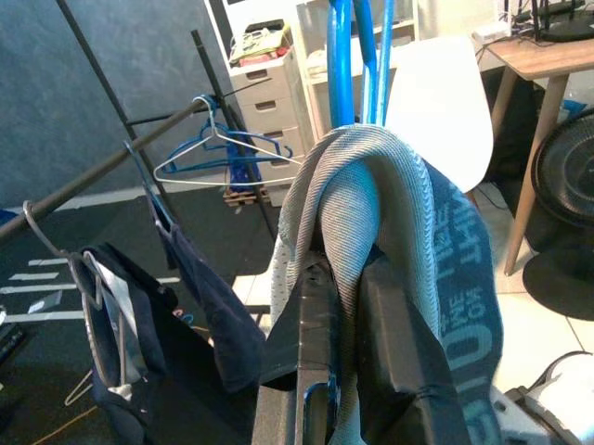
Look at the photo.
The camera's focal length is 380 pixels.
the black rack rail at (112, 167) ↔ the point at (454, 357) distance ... 22.7in
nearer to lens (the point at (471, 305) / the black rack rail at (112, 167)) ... the point at (471, 305)
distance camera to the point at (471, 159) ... 43.4in
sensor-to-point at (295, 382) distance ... 2.5in
